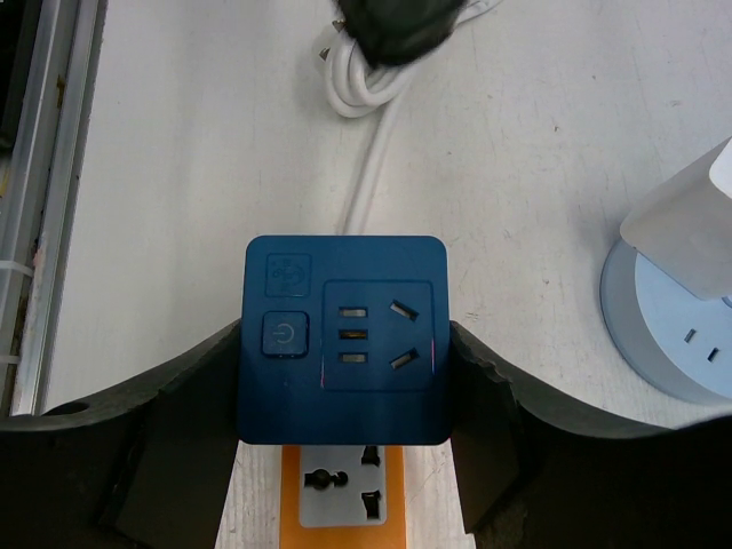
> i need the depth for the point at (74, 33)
Approximately 27.0 centimeters.
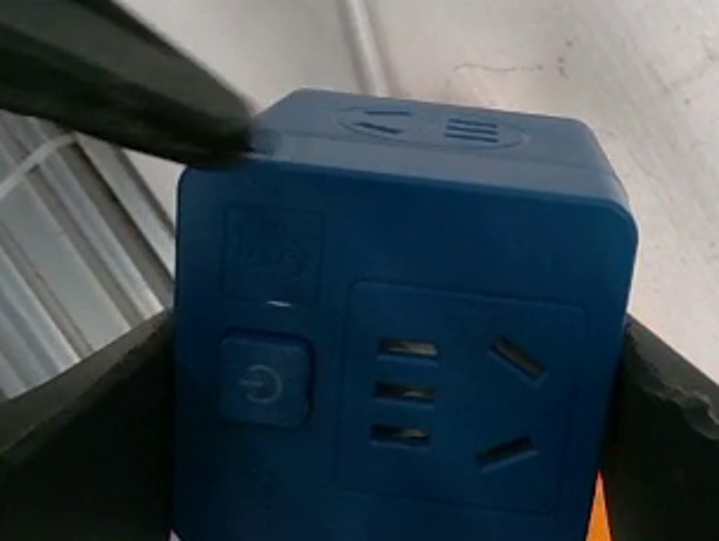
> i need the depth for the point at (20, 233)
Approximately 39.1 centimeters.
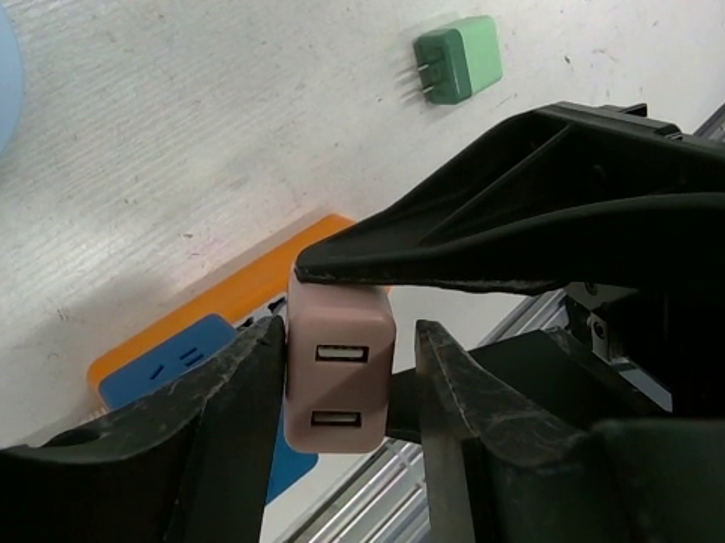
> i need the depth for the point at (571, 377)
Approximately 16.7 centimeters.
